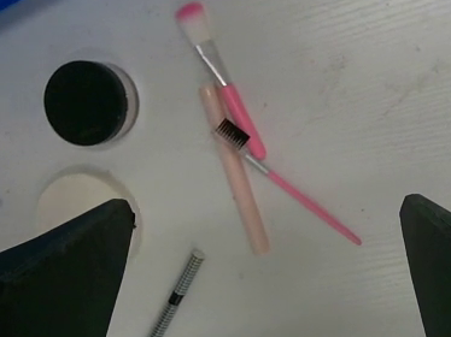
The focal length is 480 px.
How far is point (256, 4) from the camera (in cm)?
33.6
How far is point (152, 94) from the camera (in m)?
0.356
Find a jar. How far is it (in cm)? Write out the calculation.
Position in the image: (88, 104)
Endpoints: (44, 103), (138, 103)
Size in pixels = 138 - 44 = 94 px
Actual size ≈ 6.6 cm
Distance = focal length · actual size / size in pixels = 480 · 6.6 / 94 = 33.7 cm
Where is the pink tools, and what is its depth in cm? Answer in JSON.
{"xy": [226, 82], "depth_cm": 34.1}
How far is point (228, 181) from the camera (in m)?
0.354
